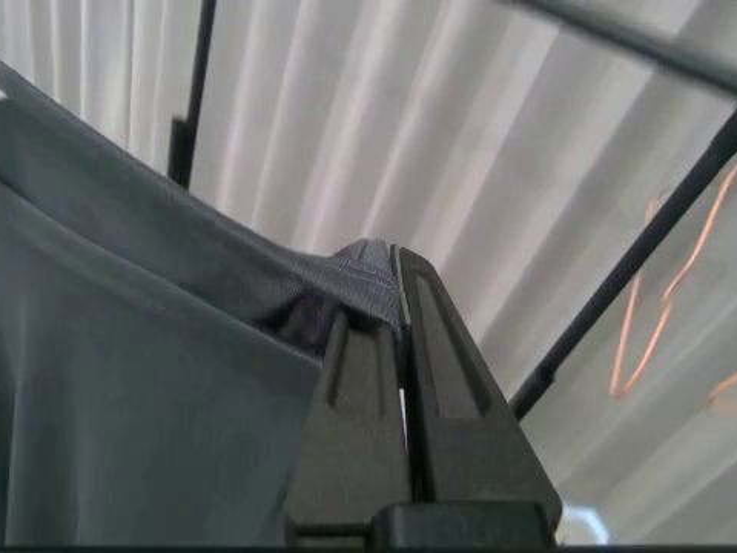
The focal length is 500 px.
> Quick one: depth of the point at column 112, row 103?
approx. 1.957 m
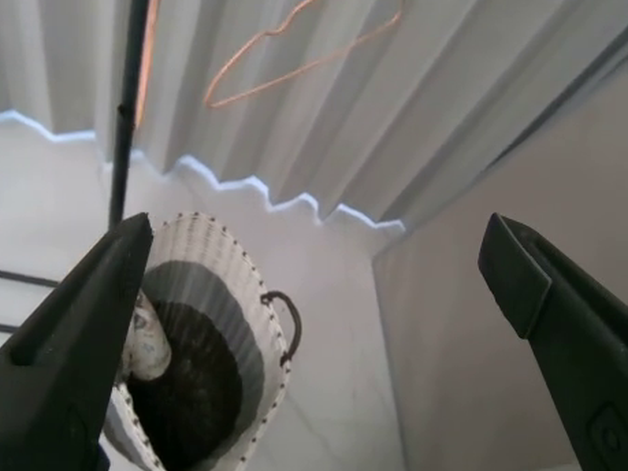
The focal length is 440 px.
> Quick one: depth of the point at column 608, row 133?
approx. 1.051 m
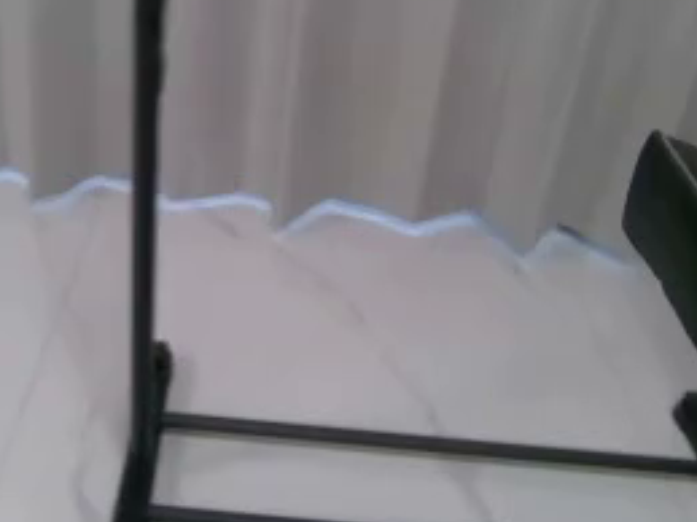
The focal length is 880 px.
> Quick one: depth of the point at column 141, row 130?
approx. 0.698 m
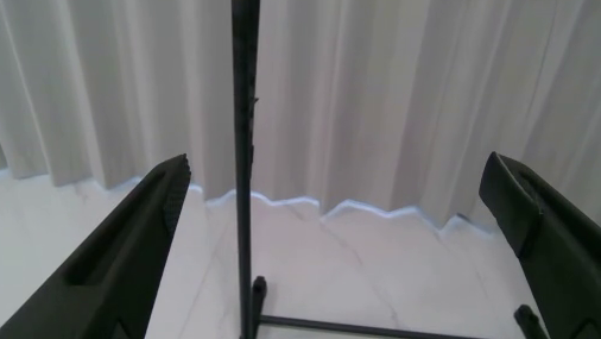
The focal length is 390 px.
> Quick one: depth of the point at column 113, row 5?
approx. 1.174 m
